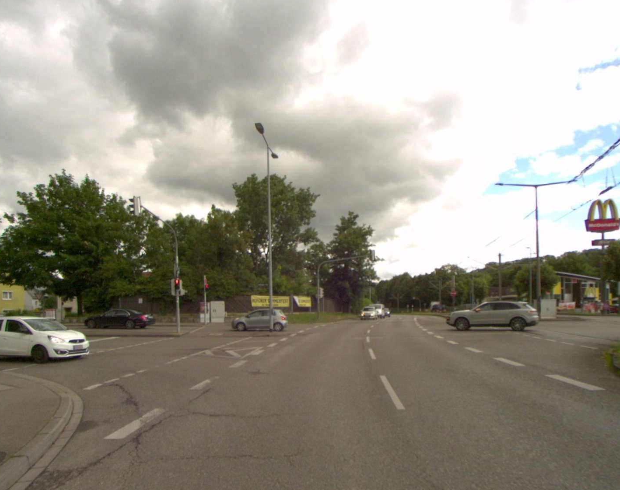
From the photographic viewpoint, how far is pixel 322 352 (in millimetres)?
14875

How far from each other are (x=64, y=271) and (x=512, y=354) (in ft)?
140

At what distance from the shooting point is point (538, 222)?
34002 mm

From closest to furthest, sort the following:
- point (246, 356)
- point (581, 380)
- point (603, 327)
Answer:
point (581, 380)
point (246, 356)
point (603, 327)

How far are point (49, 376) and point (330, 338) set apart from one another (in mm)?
13905

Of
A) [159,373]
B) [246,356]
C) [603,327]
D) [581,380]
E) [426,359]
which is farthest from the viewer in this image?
[603,327]

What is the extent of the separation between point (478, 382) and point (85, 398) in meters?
8.24

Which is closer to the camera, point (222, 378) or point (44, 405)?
point (44, 405)

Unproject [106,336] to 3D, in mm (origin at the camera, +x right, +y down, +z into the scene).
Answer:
(-11560, 5163, 21652)

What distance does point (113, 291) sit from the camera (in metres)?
34.0

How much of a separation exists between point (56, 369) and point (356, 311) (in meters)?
47.3

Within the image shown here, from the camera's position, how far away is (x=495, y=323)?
73.4ft

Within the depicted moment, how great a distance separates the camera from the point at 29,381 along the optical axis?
9331 mm

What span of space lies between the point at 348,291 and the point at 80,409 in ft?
143

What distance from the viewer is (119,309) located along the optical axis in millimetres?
34578

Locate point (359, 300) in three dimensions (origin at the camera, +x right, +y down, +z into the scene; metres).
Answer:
(6.91, 7.84, 55.62)

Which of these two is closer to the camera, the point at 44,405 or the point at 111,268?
the point at 44,405

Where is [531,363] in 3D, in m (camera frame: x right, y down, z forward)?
(6.06, 3.26, 10.71)

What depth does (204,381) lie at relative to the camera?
9102mm

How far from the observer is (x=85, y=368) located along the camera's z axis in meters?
11.6

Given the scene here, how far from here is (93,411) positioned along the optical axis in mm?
6539

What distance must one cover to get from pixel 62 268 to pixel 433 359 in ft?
120

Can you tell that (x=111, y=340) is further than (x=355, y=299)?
No
